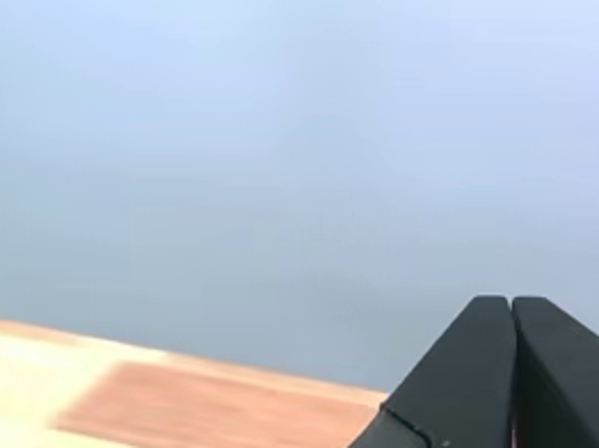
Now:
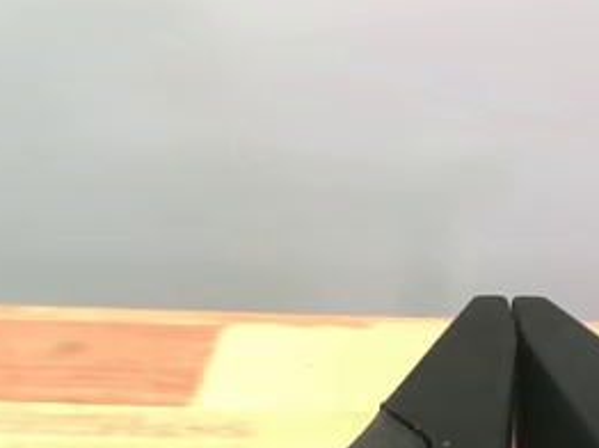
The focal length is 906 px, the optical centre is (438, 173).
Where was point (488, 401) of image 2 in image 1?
on the gripper
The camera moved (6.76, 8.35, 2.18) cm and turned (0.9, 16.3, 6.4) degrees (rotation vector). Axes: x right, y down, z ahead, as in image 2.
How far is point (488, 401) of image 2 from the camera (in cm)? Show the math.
In image 1: it moves with the camera, so can't triangulate
Depth: about 7.6 cm
